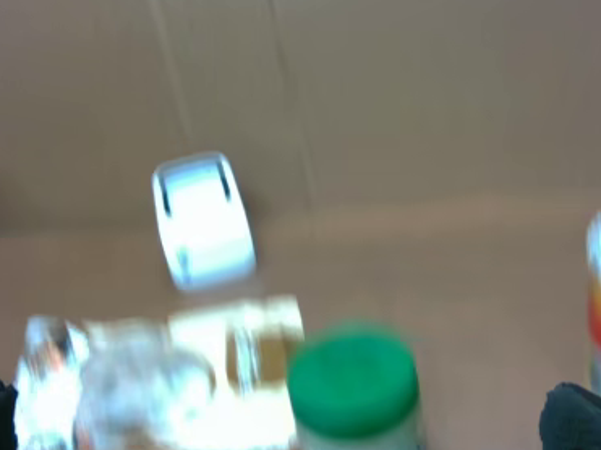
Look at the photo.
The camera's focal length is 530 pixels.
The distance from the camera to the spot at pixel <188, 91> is 63.0cm.
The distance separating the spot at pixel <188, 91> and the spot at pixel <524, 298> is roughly 43.5cm.
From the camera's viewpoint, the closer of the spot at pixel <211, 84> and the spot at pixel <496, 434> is the spot at pixel <496, 434>.
